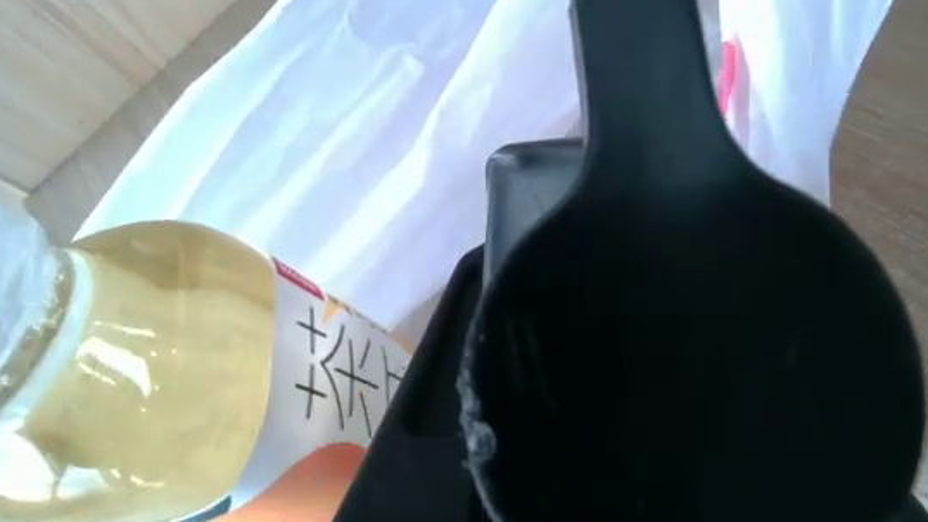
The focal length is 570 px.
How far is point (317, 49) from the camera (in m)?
0.207
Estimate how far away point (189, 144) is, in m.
0.194
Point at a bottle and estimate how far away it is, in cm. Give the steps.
Location: (194, 381)
Endpoints: (172, 520), (202, 226)
Size in the image = √((202 − 172)² + (520 − 226)²) = 296 px
Physical size ≈ 5.9 cm
Depth = focal length × physical size / size in the image = 570 × 5.9 / 296 = 11.4 cm
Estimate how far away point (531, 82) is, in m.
0.237
